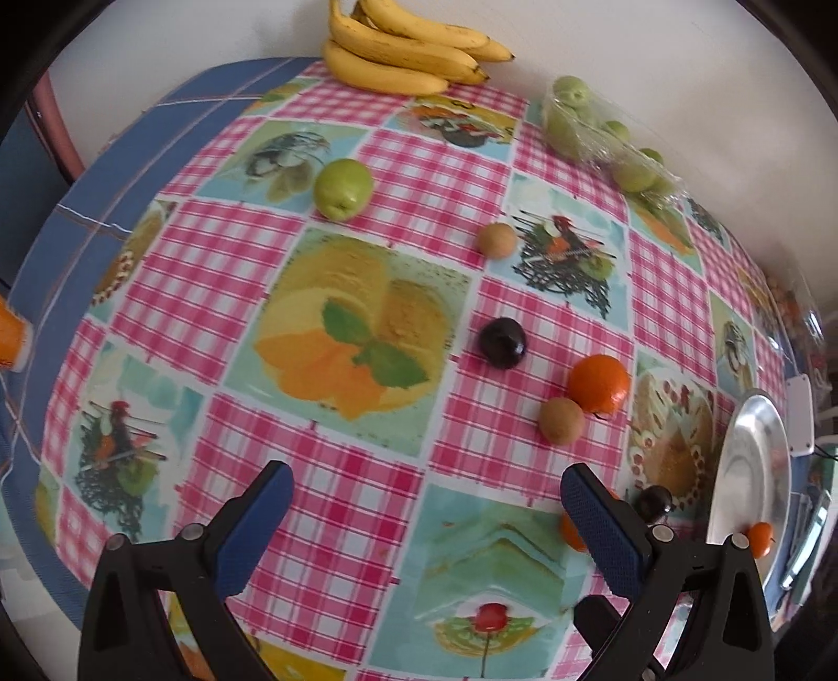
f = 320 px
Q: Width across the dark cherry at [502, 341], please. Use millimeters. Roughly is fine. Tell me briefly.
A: 24 mm wide.
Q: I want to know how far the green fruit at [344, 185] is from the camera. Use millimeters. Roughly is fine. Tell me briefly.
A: Around 163 mm.
